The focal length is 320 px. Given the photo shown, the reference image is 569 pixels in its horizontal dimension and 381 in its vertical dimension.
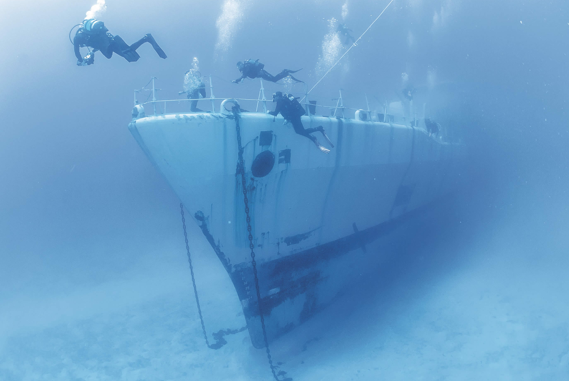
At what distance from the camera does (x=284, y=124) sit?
7.30 metres

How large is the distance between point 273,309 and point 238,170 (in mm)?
3616

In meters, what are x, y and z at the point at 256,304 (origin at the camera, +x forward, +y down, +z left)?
(7.71, 2.75, 0.66)

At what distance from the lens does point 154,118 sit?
20.3 feet

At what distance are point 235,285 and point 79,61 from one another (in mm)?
5425

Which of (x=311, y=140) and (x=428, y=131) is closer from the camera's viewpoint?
(x=311, y=140)

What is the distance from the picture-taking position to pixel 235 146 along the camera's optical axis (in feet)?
22.0

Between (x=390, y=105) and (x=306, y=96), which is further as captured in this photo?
(x=390, y=105)

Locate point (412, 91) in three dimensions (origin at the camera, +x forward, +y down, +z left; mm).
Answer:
(17914, -5572, -7177)

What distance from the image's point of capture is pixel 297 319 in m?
8.54

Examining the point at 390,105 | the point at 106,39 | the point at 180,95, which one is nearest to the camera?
the point at 106,39

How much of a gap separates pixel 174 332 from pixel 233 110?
732 cm

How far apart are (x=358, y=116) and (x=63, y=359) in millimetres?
11200

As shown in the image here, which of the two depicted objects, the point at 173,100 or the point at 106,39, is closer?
the point at 106,39

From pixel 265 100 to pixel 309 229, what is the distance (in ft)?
11.8

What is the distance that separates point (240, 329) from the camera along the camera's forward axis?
974 cm

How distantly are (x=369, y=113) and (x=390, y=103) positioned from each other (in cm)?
1238

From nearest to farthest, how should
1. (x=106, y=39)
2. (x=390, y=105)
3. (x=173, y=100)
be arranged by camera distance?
(x=106, y=39), (x=173, y=100), (x=390, y=105)

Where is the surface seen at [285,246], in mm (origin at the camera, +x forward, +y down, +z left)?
(8204, 1444, -32)

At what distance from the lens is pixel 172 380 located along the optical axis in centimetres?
775

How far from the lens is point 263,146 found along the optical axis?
279 inches

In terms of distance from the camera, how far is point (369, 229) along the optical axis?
35.9ft

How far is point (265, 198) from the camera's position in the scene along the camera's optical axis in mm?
7492
